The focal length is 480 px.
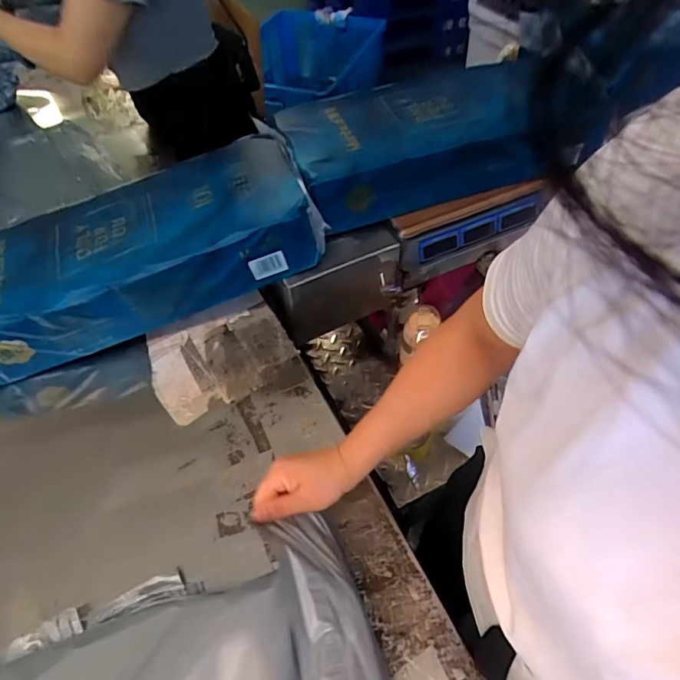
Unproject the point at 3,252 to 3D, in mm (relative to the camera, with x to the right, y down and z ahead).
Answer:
(-481, -126, 687)

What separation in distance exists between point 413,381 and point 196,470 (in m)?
0.334

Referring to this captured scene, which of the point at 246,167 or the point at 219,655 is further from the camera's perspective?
the point at 246,167

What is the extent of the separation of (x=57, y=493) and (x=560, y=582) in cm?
58.6

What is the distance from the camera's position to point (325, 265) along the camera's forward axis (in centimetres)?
74.8

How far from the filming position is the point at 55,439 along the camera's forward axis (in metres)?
0.648

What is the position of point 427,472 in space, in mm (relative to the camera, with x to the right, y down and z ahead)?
(164, 250, 906)

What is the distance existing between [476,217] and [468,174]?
7.3cm

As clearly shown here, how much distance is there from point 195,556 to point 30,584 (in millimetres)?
182

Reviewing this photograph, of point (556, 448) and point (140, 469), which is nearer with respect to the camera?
point (556, 448)

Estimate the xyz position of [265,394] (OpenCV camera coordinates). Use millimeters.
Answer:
(-106, 79, 690)

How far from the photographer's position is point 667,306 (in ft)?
0.734

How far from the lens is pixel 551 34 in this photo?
36.06 inches

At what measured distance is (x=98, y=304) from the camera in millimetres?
656

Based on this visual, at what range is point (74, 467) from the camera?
2.056 feet

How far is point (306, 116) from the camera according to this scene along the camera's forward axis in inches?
31.72

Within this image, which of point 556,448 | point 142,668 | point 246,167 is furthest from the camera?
point 246,167

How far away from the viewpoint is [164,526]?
0.586 m

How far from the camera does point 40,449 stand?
63.7cm

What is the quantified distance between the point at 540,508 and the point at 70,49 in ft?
3.259

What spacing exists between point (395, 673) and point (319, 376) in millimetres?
627

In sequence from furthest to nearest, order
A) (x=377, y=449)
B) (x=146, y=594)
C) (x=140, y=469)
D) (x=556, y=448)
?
(x=140, y=469) > (x=146, y=594) > (x=377, y=449) > (x=556, y=448)

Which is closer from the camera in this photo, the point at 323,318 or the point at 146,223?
the point at 146,223
